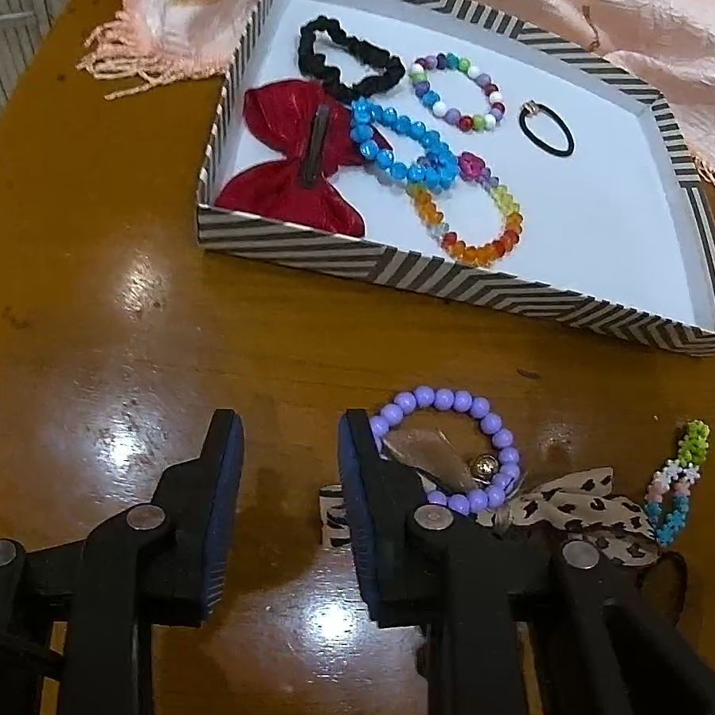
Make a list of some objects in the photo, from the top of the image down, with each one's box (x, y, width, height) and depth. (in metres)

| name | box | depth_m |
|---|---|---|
| black scrunchie | [298, 16, 106, 90] | 0.261 |
| multicolored bead bracelet | [408, 53, 97, 79] | 0.272 |
| red bow hair clip | [216, 80, 150, 157] | 0.241 |
| multicolored bead bracelet | [350, 98, 109, 93] | 0.251 |
| multicolored bead bracelet | [408, 152, 115, 115] | 0.255 |
| multicolored bead bracelet | [370, 385, 152, 129] | 0.174 |
| multicolored bead bracelet | [644, 420, 65, 127] | 0.202 |

